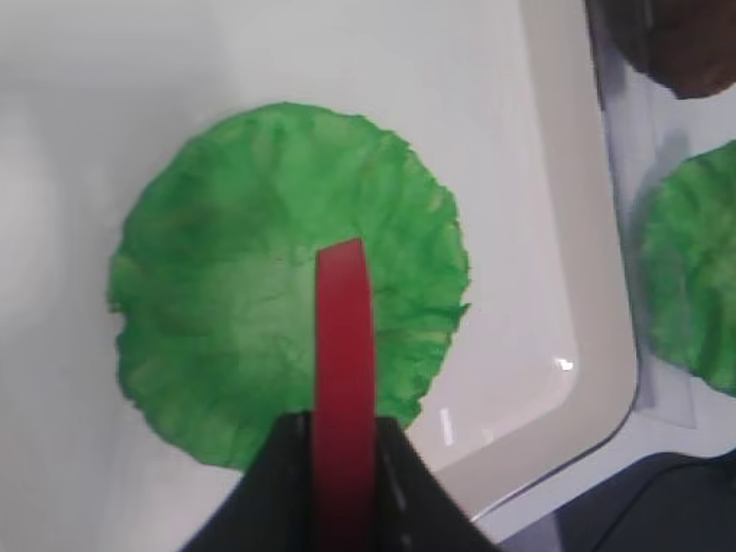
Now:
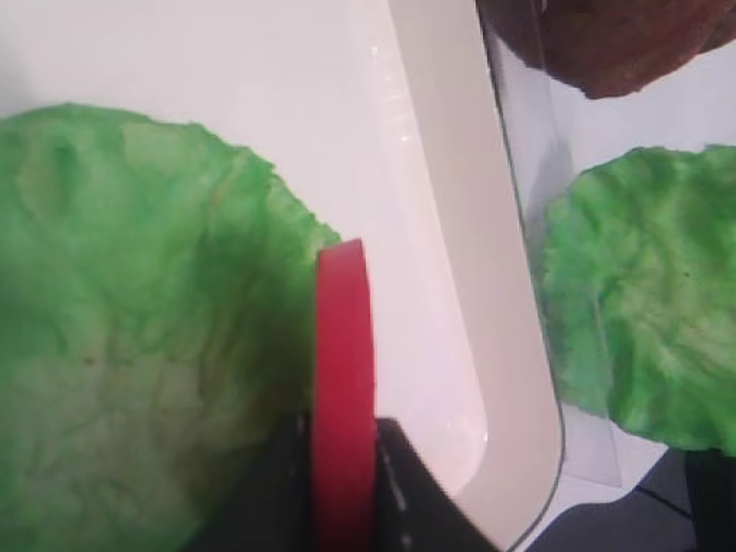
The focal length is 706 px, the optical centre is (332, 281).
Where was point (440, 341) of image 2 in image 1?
[540, 287]
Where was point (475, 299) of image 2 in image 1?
[573, 257]
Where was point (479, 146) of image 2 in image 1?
[582, 134]
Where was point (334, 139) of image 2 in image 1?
[463, 124]
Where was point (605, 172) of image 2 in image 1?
[705, 160]
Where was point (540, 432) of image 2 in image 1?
[620, 371]
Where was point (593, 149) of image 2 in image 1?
[713, 139]
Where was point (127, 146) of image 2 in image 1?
[314, 128]
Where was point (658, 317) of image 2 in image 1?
out of view
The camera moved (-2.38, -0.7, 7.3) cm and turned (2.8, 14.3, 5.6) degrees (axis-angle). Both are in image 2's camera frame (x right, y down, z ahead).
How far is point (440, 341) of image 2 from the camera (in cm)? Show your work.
Match in image 1: (540, 287)
Lens distortion: small
Without the rotation = (540, 287) rotated by (-2.8, -14.3, -5.6) degrees = (360, 310)
Parallax in x = 360 - 440 = -80 px
Pixels from centre = 360 - 332 = 28 px
Depth = (focal length * move right - pixels from centre * move ahead) / parallax = (706 * (-2.38) - 28 * 7.3) / (-80) = (-1680.28 - 204.4) / (-80) = -1884.68 / (-80) = 23.6 cm
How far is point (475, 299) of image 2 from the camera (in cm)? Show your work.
Match in image 1: (573, 257)
Lens distortion: small
Without the rotation = (573, 257) rotated by (-2.8, -14.3, -5.6) degrees = (387, 278)
Parallax in x = 387 - 475 = -88 px
Pixels from centre = 387 - 332 = 55 px
Depth = (focal length * move right - pixels from centre * move ahead) / parallax = (706 * (-2.38) - 55 * 7.3) / (-88) = (-1680.28 - 401.5) / (-88) = -2081.78 / (-88) = 23.7 cm
